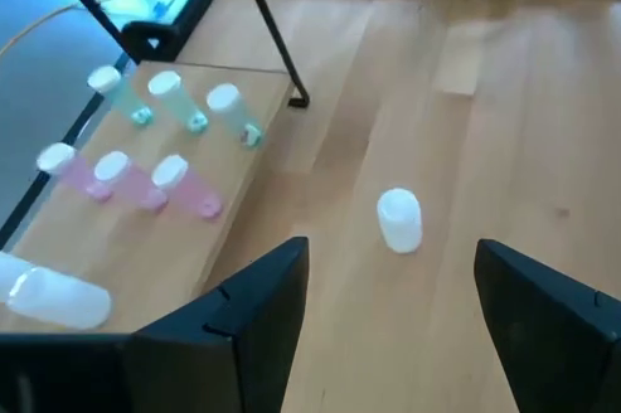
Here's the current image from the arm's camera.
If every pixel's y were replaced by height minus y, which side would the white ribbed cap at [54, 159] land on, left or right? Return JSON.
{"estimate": "left"}
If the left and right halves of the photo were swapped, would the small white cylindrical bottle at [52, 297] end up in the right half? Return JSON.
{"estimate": "yes"}
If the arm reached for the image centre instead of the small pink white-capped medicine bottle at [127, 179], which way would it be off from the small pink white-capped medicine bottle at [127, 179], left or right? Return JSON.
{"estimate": "right"}
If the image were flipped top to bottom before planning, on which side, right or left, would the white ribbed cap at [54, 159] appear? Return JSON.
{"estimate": "left"}
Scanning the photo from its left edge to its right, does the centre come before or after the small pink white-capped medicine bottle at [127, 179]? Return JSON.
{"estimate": "after"}
